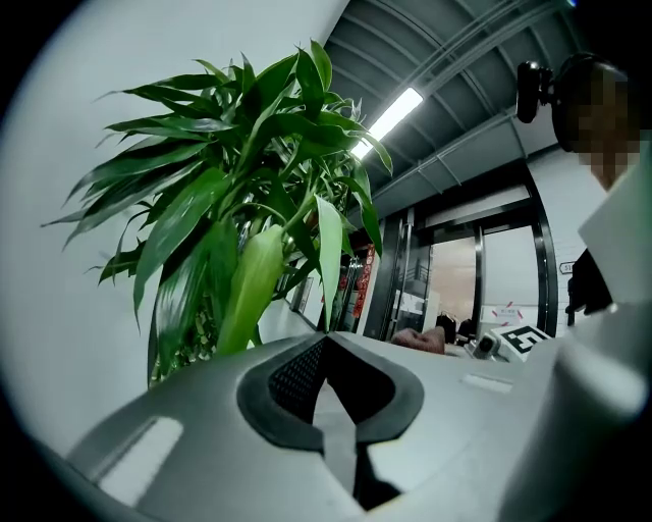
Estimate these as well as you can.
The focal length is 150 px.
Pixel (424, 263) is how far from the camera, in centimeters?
244.0
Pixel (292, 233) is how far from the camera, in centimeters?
20.3
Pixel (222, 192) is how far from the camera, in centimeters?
14.3
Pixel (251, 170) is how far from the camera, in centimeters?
24.7
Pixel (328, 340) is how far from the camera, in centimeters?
9.6
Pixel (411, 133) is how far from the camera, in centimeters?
153.7
